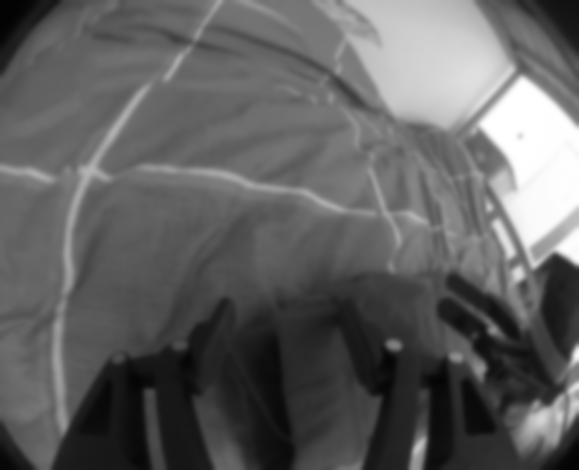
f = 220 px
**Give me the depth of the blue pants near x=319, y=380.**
About 0.095 meters.

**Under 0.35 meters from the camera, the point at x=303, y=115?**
Yes.

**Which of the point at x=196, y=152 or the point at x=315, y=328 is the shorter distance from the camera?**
The point at x=315, y=328.

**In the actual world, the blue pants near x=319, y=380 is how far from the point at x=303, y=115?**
About 0.303 meters.

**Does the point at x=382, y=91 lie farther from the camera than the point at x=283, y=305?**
Yes.

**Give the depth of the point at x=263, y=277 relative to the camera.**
About 0.154 meters.

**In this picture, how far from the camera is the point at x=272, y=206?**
About 0.177 meters.

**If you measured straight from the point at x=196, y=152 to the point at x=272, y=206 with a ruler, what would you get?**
About 0.077 meters.

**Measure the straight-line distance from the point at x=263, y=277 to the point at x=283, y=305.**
About 0.024 meters.

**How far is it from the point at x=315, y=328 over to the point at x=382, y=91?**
About 1.093 meters.

